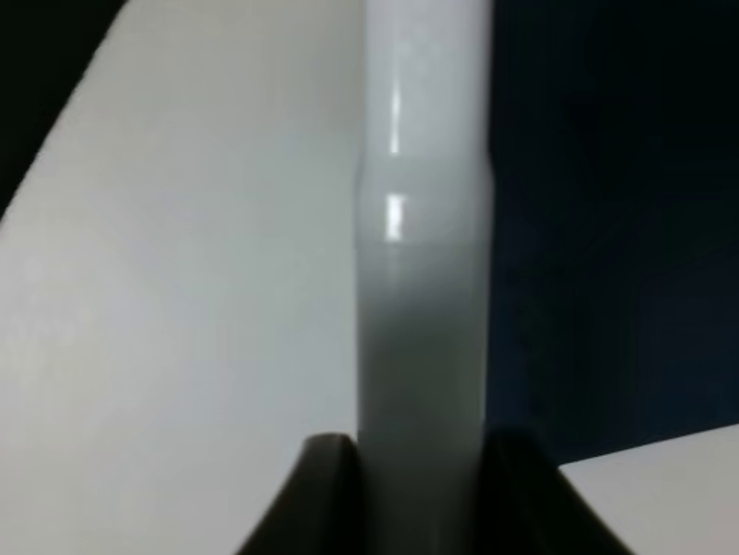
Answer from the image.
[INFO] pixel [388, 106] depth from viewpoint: 9.8 centimetres
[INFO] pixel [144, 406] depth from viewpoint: 24.6 centimetres
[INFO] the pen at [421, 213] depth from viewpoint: 9.9 centimetres
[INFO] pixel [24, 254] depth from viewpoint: 23.4 centimetres
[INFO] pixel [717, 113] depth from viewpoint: 22.6 centimetres
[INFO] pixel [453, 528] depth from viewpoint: 10.8 centimetres
